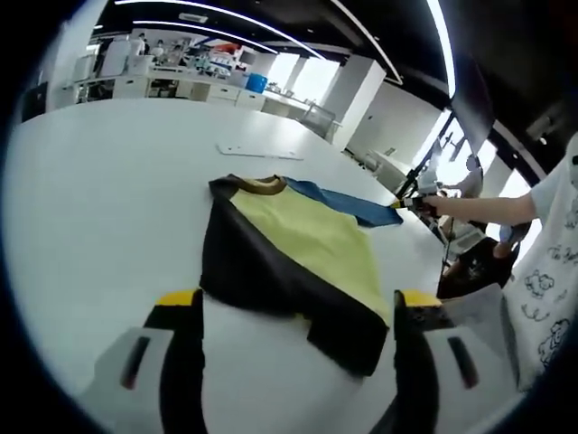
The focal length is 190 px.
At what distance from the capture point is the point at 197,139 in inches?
16.72

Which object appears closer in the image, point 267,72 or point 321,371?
point 321,371

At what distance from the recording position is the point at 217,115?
65.8 cm

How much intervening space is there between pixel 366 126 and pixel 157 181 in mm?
5581

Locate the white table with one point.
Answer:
[99, 199]

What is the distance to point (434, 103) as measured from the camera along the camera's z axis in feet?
11.056

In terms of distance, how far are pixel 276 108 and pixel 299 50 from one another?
4488 mm

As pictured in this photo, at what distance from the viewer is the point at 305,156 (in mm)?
659

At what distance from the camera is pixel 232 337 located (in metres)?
0.149

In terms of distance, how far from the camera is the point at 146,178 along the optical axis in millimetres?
248

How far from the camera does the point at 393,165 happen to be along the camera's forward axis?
212.2 centimetres

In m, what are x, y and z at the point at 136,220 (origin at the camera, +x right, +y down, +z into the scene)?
(-0.216, 0.012, 0.188)

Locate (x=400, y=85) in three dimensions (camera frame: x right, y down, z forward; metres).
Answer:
(2.893, -3.527, 3.882)

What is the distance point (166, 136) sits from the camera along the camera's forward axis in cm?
37.5

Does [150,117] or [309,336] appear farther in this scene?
[150,117]

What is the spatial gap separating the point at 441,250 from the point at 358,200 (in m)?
0.443

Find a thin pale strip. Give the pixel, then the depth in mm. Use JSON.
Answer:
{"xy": [257, 151], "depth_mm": 515}

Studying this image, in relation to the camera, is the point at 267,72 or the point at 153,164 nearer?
the point at 153,164

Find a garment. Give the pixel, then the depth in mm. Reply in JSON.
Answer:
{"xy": [298, 240], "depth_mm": 294}

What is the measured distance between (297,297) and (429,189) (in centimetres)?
55.6
